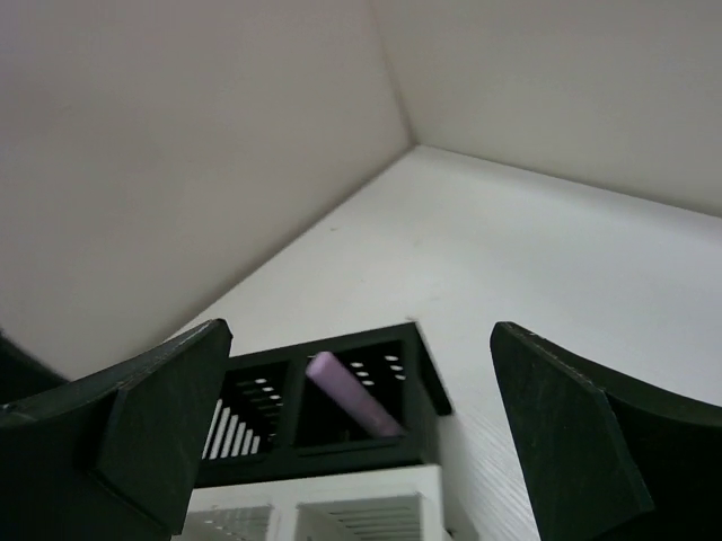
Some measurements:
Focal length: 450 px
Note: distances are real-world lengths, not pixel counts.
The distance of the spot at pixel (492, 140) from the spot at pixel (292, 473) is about 56.0 cm.
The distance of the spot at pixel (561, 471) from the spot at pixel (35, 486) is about 9.8 cm.
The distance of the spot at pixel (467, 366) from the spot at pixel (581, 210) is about 25.4 cm.
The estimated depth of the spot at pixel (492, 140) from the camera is 66.5 cm.
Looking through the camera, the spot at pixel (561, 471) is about 9.6 cm away.
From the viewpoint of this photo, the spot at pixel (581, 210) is 53.5 cm away.
